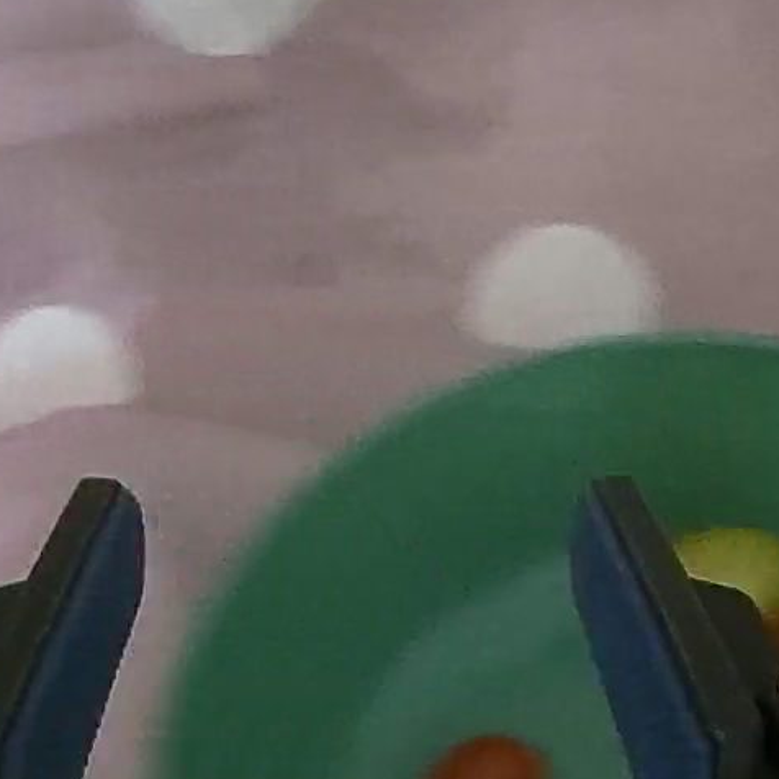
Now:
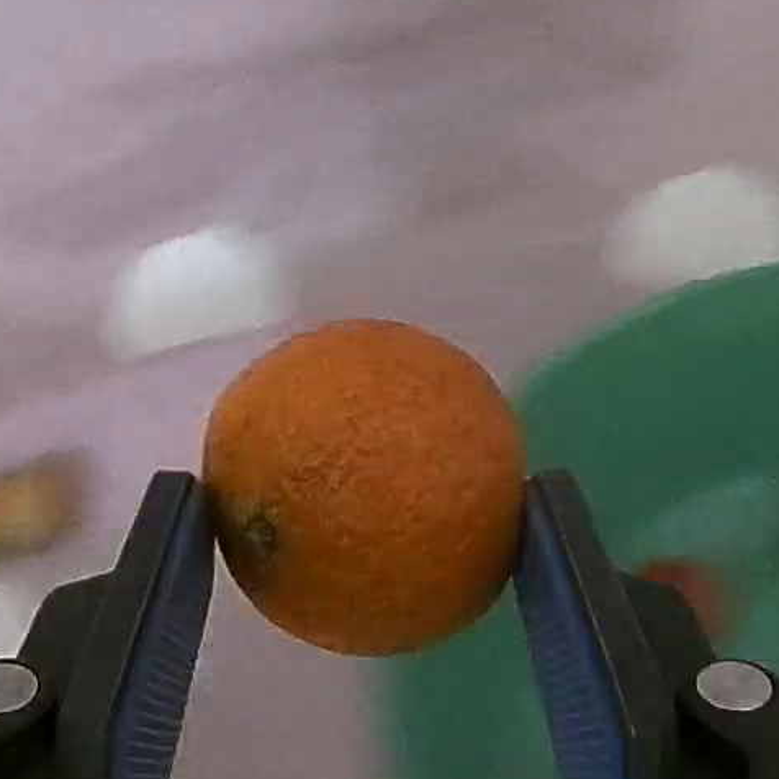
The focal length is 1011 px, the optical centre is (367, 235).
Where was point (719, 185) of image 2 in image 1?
[570, 240]
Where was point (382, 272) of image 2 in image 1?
[229, 340]
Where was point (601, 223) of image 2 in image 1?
[444, 288]
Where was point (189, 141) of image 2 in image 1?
[32, 216]
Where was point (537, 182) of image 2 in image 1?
[383, 243]
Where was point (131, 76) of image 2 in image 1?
out of view
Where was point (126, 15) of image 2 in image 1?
out of view
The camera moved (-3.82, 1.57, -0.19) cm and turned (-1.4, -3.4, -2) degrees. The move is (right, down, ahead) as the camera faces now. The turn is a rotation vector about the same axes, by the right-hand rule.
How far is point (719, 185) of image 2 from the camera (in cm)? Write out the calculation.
Same point in image 1: (570, 240)
Lens distortion: too large to triangulate
Depth by eye ≈ 38.8 cm
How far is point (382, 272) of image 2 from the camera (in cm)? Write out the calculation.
Same point in image 1: (229, 340)
Lens distortion: small
Corrected for the turn = (229, 340) rotated by (1.4, 3.4, 2) degrees = (287, 311)
Parallax in x = 287 - 382 = -95 px
Pixels from centre = 287 - 367 = -80 px
Depth = (focal length × move right - pixels from centre × move ahead) / parallax = (1011 × (-3.82) - (-80) × (-0.19)) / (-95) = (-3862.02 - 15.2) / (-95) = -3877.22 / (-95) = 40.8 cm
